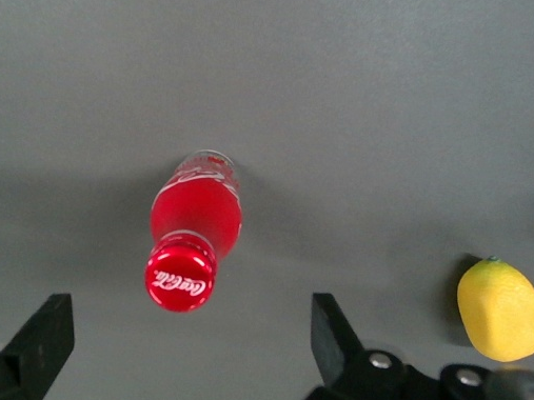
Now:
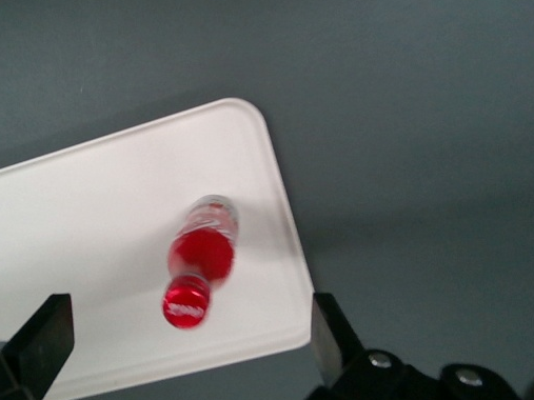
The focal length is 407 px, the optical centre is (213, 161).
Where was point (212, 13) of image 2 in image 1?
out of view
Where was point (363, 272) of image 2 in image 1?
[11, 232]
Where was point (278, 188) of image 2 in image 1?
out of view
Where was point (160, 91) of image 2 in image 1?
out of view
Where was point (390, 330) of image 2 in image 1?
[22, 306]
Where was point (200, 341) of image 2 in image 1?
out of view
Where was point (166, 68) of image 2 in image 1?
out of view
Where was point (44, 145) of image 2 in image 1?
out of view
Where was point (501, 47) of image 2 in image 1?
[233, 38]
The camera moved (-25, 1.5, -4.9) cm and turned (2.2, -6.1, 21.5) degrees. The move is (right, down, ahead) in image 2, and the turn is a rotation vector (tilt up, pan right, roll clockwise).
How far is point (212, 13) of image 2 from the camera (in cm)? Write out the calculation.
Same point in image 1: out of view, so can't triangulate
Depth ≈ 37.9 cm
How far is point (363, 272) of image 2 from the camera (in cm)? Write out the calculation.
Same point in image 1: (11, 232)
Lens distortion: small
Without the rotation = (11, 232) rotated by (-2.2, 6.1, -21.5) degrees = (101, 304)
Parallax in x = 101 − 363 = -262 px
Pixels from centre = 101 − 213 = -112 px
Depth = (focal length × move right − pixels from centre × move ahead) ÷ parallax = (407 × (-25) − (-112) × (-4.9)) ÷ (-262) = (-10175 − 548.8) ÷ (-262) = -10723.8 ÷ (-262) = 40.9 cm
